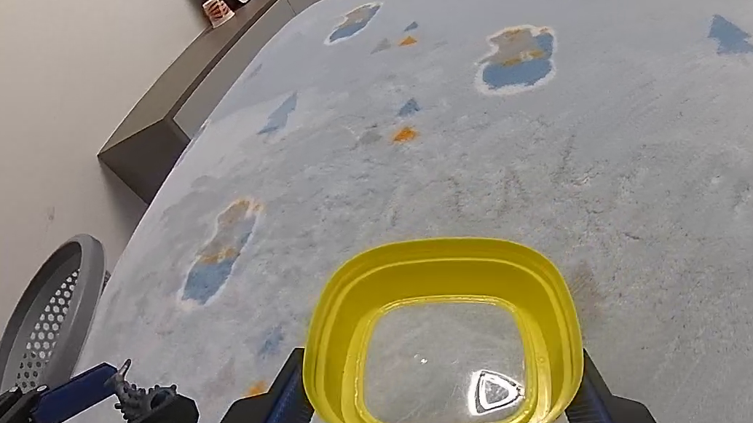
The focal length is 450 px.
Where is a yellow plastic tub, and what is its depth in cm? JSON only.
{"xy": [494, 272], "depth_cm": 13.6}
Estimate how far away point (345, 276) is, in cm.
13.3
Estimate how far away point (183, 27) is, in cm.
102.5
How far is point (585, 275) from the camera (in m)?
0.172
